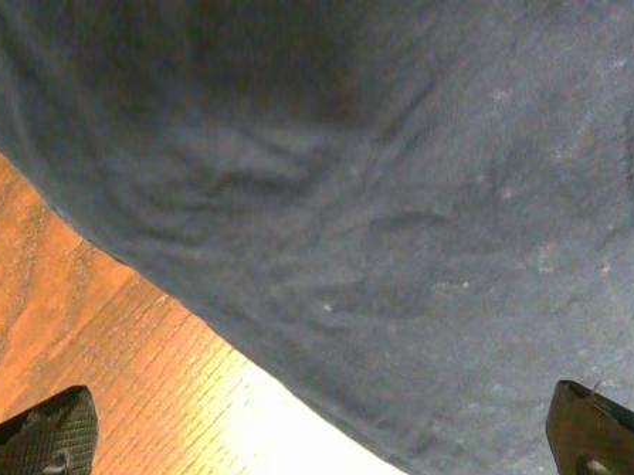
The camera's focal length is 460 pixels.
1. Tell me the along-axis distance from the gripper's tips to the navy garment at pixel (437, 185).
Approx. 0.103 meters
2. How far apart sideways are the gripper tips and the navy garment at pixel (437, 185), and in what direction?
0.046 meters to the right
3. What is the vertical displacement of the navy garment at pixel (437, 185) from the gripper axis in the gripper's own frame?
0.021 meters up
